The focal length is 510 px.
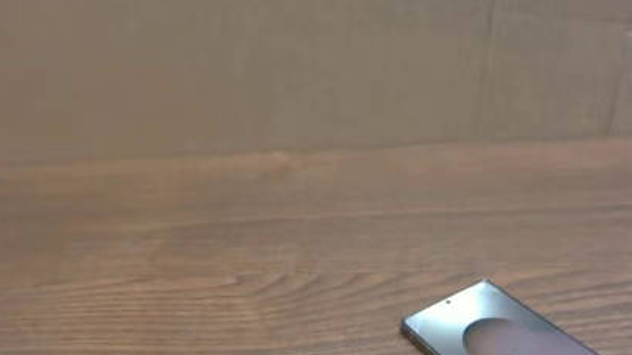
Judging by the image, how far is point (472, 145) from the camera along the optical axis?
0.609m

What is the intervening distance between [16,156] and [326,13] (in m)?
0.438

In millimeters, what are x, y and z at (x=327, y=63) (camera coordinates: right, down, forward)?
(12, -128, 586)

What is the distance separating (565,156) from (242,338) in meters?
0.415

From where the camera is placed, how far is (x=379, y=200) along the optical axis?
0.501 metres

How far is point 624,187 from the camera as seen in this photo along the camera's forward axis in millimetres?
499

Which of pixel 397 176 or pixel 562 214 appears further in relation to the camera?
pixel 397 176

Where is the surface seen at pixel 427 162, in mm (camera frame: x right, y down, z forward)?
(121, -15, 573)

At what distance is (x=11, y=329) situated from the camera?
0.350m

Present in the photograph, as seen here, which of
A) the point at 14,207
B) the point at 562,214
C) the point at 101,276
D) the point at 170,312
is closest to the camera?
the point at 170,312

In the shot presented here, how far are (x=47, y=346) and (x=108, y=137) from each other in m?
0.345

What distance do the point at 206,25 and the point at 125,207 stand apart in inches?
8.71

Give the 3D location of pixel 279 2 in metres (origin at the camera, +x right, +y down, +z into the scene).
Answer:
(-0.041, -0.188, 0.559)

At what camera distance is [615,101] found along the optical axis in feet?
1.971

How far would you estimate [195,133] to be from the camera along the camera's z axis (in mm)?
622

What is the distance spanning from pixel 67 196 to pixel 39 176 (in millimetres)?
86

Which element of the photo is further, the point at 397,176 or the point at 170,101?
the point at 170,101

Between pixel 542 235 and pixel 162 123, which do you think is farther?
pixel 162 123

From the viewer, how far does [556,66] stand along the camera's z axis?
58.5cm

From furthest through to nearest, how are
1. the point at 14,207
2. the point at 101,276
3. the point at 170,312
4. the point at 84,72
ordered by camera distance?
1. the point at 84,72
2. the point at 14,207
3. the point at 101,276
4. the point at 170,312

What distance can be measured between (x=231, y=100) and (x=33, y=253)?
27.8cm

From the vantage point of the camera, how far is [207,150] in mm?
631

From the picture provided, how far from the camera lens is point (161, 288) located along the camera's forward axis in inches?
15.29
